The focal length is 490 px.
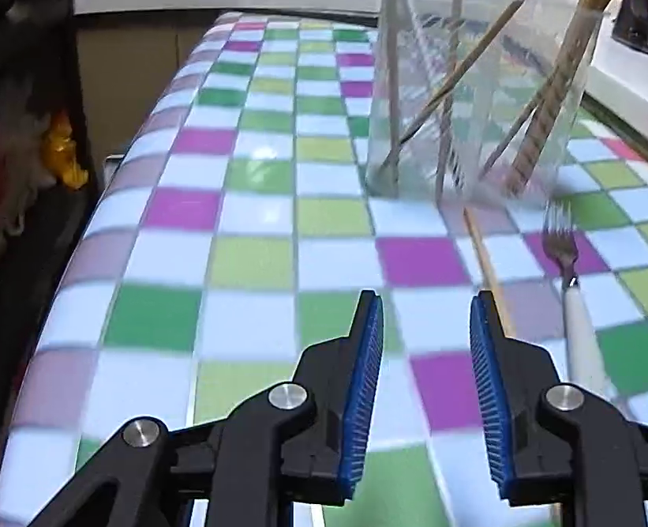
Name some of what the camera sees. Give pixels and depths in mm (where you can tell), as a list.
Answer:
- checkered table (239,269): 276 mm
- loose chopstick (485,259): 289 mm
- clear plastic holder (476,95)
- fork (567,277): 275 mm

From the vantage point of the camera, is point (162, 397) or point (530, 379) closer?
point (530, 379)

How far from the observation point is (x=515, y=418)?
77mm

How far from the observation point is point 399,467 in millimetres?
187

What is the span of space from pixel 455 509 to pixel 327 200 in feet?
0.73

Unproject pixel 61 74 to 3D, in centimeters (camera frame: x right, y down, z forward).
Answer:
(-53.0, -32.9, 79.3)

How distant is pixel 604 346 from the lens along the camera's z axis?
0.755 feet

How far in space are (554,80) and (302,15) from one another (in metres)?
0.64

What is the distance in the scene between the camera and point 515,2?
0.24 m

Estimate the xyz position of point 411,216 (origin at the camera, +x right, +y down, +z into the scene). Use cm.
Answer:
(5.9, -3.2, 32.5)

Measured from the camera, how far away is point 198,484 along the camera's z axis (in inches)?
3.07

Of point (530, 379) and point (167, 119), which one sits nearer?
point (530, 379)

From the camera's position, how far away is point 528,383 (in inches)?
3.35

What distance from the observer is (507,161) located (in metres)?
0.32

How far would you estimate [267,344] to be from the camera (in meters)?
0.24

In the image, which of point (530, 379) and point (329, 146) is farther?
point (329, 146)

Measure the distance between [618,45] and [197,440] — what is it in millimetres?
859

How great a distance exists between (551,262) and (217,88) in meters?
0.37
